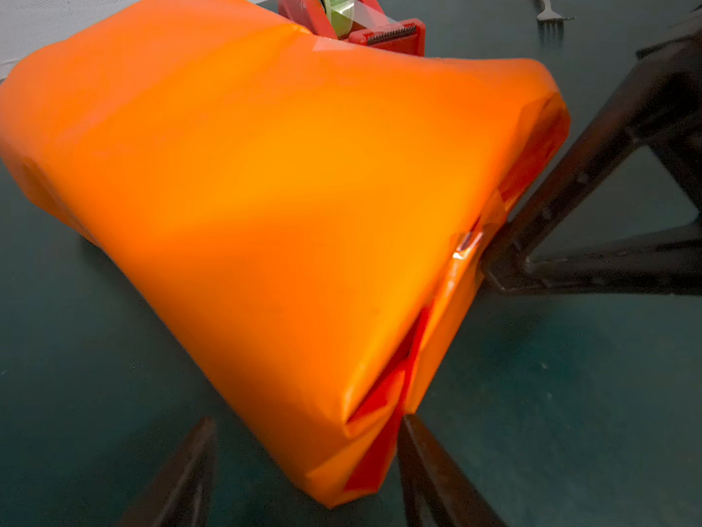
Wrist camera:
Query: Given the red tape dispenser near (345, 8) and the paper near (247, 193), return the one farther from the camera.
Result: red tape dispenser
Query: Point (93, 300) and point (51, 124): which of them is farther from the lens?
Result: point (93, 300)
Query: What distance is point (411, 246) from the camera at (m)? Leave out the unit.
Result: 0.083
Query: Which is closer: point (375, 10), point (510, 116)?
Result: point (510, 116)
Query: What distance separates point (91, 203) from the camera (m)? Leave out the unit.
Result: 0.092
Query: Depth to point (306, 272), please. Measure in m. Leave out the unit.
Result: 0.078
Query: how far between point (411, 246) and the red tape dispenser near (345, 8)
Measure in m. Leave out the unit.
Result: 0.213
